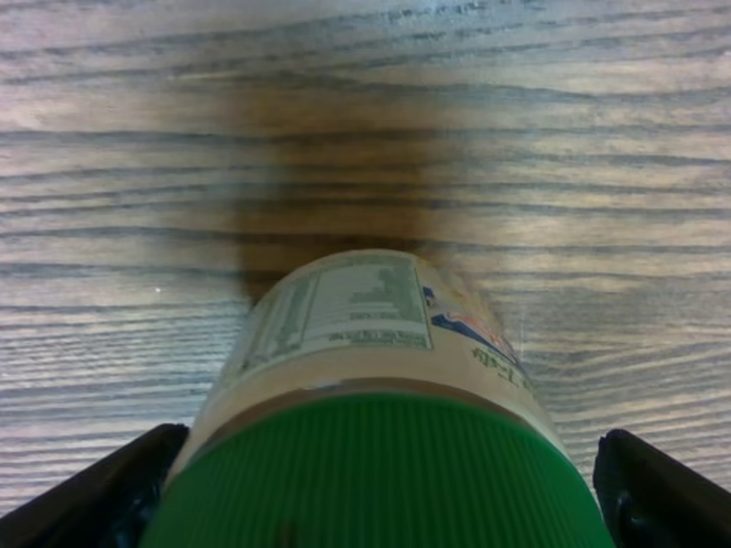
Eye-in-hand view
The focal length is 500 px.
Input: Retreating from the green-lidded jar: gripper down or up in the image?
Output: Down.
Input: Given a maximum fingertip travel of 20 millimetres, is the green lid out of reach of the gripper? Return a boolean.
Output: True
